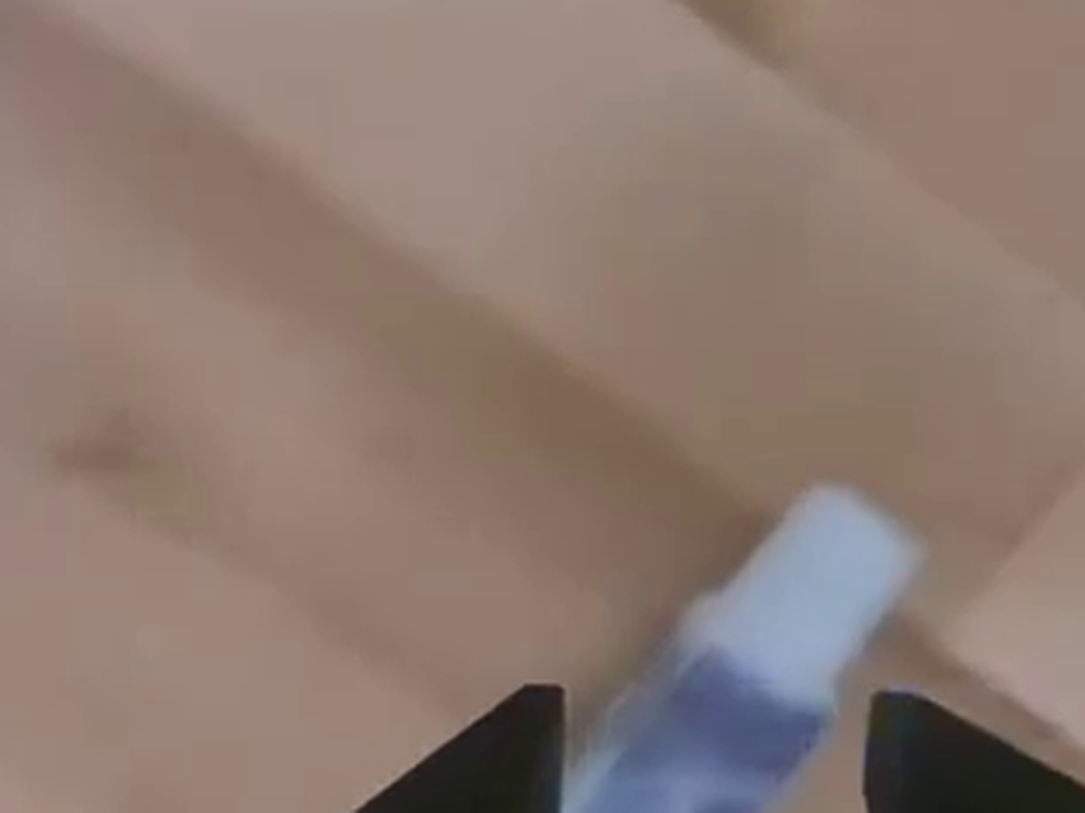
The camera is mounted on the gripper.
Q: Left or right: in which direction does the small white-capped toothpaste tube need to move to be horizontally centred, with the camera kept still?
A: Left.
Q: Measured from the camera's view, what's the offset of the small white-capped toothpaste tube at pixel (713, 734) from the white cap at pixel (814, 594) in left/right, up/down and forward/back? (in cm)
A: Left 1.1 centimetres, down 1.7 centimetres, forward 0.3 centimetres.
